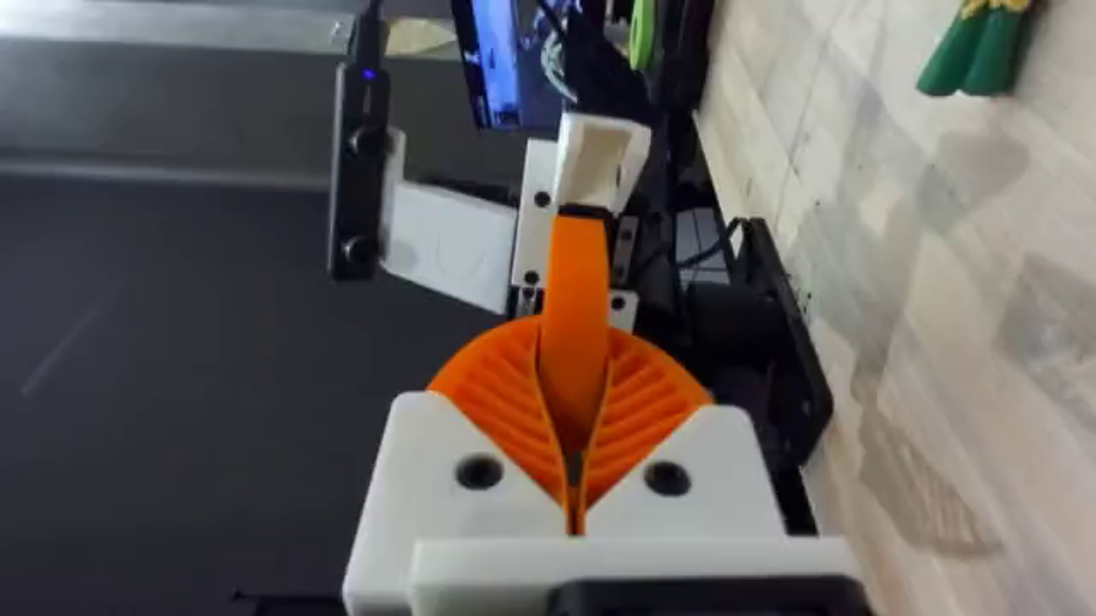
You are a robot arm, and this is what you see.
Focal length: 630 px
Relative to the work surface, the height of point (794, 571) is 6 inches.
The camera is 7 inches above the work surface.
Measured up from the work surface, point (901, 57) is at 0 inches.
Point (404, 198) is 10 inches above the work surface.
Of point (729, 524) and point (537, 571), point (537, 571) is higher.
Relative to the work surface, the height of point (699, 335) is 3 inches.
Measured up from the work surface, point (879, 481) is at 0 inches.
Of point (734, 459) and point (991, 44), point (991, 44) is lower.
